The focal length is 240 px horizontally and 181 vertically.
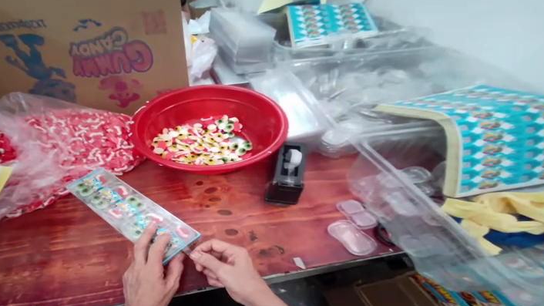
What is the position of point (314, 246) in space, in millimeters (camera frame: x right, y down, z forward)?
(76, 210, 415)

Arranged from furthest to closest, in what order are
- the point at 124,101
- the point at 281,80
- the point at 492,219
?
1. the point at 281,80
2. the point at 124,101
3. the point at 492,219

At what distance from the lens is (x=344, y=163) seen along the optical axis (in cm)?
61.5

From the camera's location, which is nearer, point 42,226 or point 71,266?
point 71,266

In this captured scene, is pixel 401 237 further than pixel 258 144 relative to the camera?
No

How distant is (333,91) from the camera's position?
0.712 metres

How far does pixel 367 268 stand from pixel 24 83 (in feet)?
4.169

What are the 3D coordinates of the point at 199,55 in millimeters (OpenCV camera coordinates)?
(-209, -351, 759)

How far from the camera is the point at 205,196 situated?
45.8 centimetres

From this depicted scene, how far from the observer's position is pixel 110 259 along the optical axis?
12.09 inches

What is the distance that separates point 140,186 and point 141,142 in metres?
0.120

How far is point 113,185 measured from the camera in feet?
1.226

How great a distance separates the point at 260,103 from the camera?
0.556m

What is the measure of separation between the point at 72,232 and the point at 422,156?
2.262ft

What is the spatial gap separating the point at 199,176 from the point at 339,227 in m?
0.299

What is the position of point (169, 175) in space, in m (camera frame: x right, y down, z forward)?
(-0.215, 0.057, 0.493)

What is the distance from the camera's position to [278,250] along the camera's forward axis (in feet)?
1.290

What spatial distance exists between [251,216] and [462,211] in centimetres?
34.6

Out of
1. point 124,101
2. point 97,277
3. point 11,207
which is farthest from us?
point 124,101

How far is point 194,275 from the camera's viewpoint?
350 mm

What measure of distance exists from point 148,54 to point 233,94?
0.216 m

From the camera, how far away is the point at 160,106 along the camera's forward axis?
51.1 centimetres

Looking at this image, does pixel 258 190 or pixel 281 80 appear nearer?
pixel 258 190
